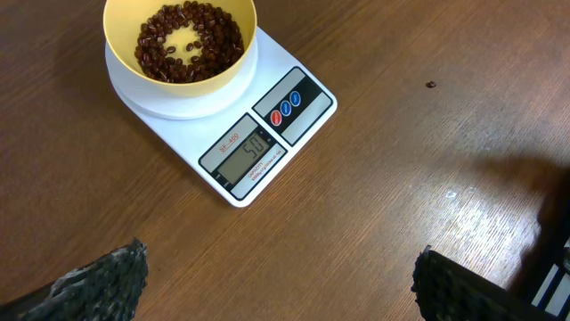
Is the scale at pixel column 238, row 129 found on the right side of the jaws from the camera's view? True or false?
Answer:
false
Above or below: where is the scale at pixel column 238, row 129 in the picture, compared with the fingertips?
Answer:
The scale at pixel column 238, row 129 appears above the fingertips in the picture.
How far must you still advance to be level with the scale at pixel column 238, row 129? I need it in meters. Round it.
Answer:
0.19 metres forward.
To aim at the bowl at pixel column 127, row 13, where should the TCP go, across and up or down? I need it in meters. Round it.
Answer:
0.13 metres to the left and 0.08 metres up in the gripper's frame.
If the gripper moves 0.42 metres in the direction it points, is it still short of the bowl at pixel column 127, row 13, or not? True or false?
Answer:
false
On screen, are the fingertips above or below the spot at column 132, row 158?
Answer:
The fingertips appear below the spot at column 132, row 158 in the picture.
